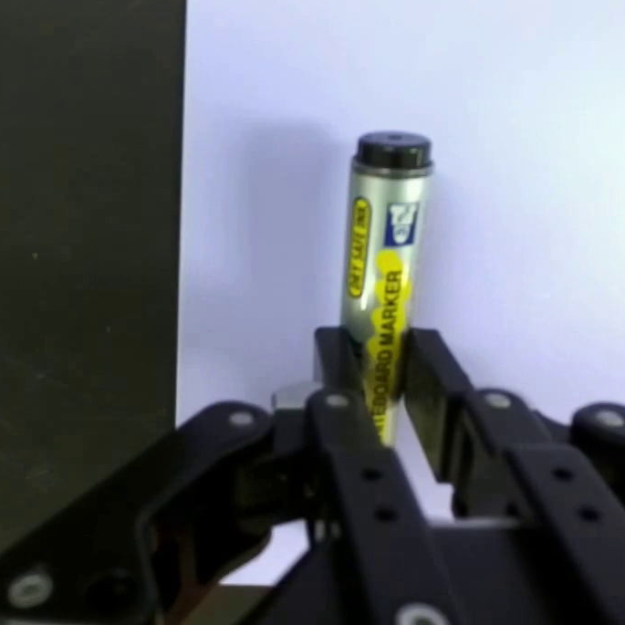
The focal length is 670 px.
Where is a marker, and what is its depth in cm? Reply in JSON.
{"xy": [393, 153], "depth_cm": 14.7}
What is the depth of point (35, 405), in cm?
20.5
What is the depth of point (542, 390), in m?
0.21
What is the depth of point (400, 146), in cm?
14.7
